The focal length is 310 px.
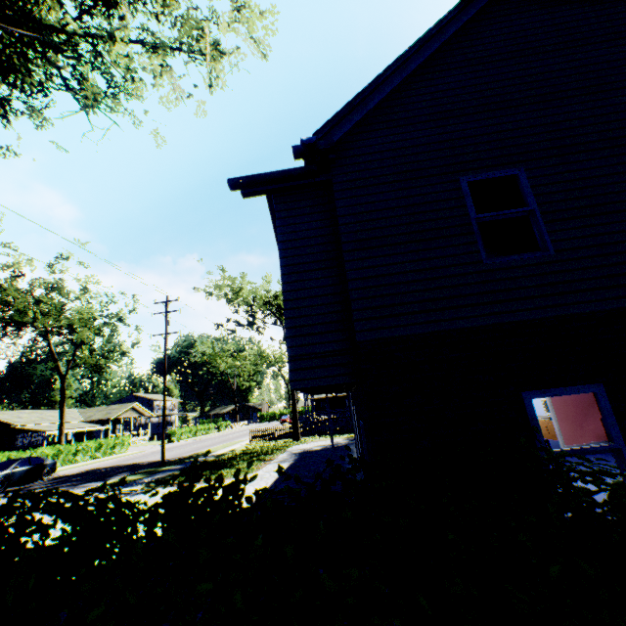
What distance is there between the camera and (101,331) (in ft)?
124

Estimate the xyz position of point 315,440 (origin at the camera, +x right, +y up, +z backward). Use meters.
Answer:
(0.21, -10.77, -26.41)

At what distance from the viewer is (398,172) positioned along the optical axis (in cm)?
539

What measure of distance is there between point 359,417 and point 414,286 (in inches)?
166

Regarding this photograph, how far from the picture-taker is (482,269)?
4.77m

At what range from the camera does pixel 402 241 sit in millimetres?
5027

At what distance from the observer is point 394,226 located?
511cm

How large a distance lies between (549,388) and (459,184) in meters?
3.40

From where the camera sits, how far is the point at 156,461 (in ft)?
80.4

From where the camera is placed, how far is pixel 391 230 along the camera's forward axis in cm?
510

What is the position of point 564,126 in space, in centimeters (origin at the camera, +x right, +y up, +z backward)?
(427, 316, -530)

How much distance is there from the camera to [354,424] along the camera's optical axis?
45.2 ft

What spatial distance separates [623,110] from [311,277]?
5.97m

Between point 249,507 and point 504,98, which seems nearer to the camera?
point 249,507

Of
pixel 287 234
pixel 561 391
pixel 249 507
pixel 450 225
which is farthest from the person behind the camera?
pixel 287 234

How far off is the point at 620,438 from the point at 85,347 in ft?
147

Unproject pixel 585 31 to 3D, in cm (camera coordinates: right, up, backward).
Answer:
(507, 523, -582)

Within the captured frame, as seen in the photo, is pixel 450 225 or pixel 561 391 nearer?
pixel 561 391

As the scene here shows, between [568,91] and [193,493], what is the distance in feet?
26.6

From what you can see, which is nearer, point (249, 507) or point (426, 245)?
point (249, 507)

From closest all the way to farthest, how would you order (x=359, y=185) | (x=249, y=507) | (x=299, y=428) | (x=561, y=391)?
(x=249, y=507)
(x=561, y=391)
(x=359, y=185)
(x=299, y=428)

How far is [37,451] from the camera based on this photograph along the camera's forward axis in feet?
84.2

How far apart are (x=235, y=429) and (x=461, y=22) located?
66391 millimetres
